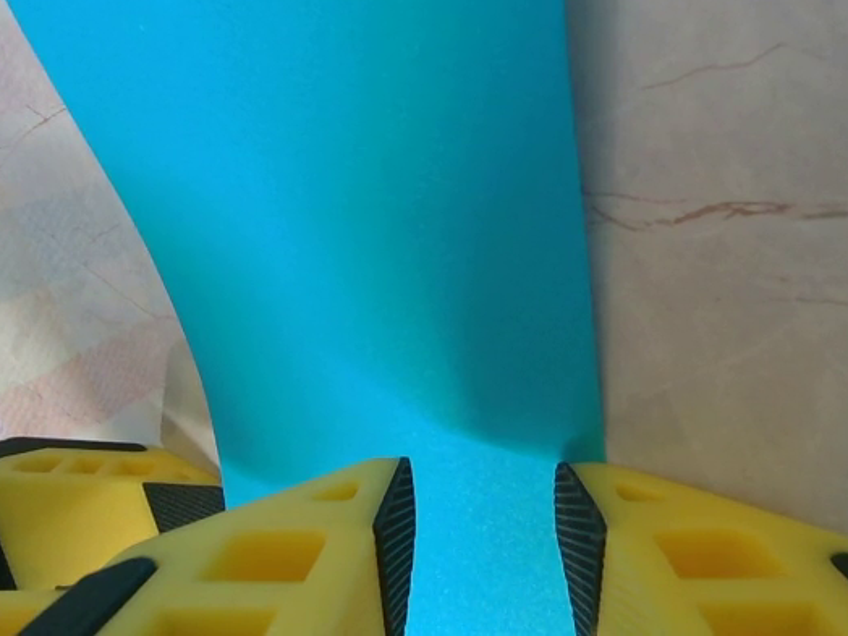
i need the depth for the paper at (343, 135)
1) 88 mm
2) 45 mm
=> 1) 88 mm
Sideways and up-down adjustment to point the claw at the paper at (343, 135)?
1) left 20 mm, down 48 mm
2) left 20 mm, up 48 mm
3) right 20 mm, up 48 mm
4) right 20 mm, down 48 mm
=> 2) left 20 mm, up 48 mm
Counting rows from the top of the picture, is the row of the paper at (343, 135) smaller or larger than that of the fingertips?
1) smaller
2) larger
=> 1) smaller
